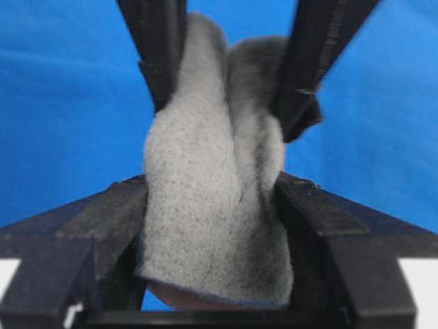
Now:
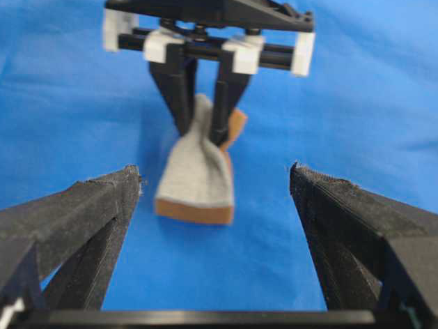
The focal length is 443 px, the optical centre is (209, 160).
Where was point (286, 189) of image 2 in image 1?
hidden
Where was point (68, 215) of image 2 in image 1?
on the gripper
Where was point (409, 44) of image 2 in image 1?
out of view
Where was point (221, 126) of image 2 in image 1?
moved
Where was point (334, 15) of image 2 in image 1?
out of view
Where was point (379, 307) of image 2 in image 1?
on the gripper
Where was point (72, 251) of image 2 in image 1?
on the gripper
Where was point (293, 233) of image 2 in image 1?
hidden
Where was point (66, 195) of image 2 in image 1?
on the gripper
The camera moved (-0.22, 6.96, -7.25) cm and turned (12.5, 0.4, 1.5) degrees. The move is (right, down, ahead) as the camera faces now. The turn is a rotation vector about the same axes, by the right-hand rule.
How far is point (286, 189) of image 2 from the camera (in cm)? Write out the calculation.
In image 1: hidden, so can't triangulate
Estimated depth ≈ 36.6 cm
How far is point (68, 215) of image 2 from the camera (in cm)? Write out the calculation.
In image 1: it moves with the camera, so can't triangulate
Estimated depth ≈ 10.8 cm
